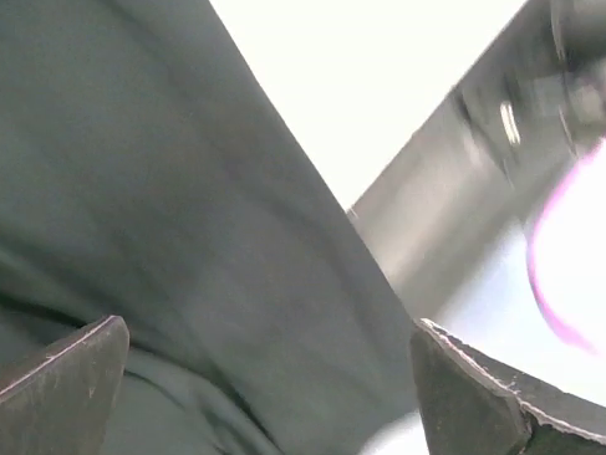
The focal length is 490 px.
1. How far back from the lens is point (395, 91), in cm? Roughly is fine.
29
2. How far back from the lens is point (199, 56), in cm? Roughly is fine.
24
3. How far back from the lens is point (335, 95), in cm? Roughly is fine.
27
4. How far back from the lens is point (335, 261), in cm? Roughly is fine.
29
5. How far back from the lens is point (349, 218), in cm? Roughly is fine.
29
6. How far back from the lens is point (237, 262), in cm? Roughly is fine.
27
